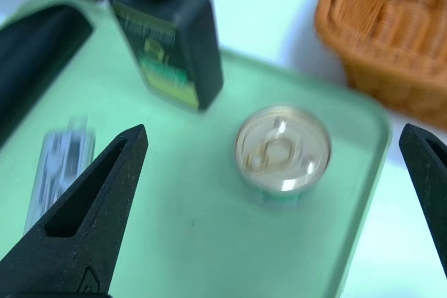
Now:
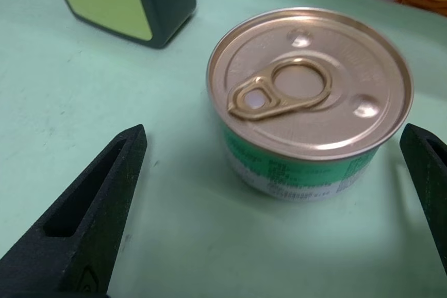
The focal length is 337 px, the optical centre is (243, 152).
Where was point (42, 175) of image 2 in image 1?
[145, 189]
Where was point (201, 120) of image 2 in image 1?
[227, 159]
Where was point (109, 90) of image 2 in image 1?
[174, 140]
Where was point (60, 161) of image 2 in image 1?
[153, 181]
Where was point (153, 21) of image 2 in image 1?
[199, 98]
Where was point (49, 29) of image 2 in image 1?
[133, 96]
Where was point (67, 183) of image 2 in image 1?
[159, 194]
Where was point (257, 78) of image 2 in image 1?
[258, 148]
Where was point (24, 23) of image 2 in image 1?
[118, 92]
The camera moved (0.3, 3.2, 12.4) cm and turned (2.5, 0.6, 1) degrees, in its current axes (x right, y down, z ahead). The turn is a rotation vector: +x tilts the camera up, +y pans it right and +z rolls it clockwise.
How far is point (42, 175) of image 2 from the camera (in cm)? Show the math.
In image 1: (145, 189)
Lens distortion: small
With the camera's turn undone = (145, 189) rotated by (-2.5, -0.6, -1) degrees = (141, 206)
Shift in x = 141 - 42 = 99 px
Pixels from centre = 141 - 243 = -102 px
Depth = (focal length × move right - pixels from centre × move ahead) / shift = (337 × 0.3 - (-102) × 12.4) / 99 = (101.1 - (-1264.8)) / 99 = 1365.9 / 99 = 13.8 cm
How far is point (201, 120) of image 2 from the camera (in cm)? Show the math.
In image 1: (227, 159)
Lens distortion: small
With the camera's turn undone = (227, 159) rotated by (-2.5, -0.6, -1) degrees = (224, 174)
Shift in y = 174 - 120 = 54 px
Pixels from centre = 174 - 152 = 22 px
Depth = (focal length × move down - pixels from centre × move ahead) / shift = (337 × 3.2 - 22 × 12.4) / 54 = (1078.4 - 272.8) / 54 = 805.6 / 54 = 14.9 cm
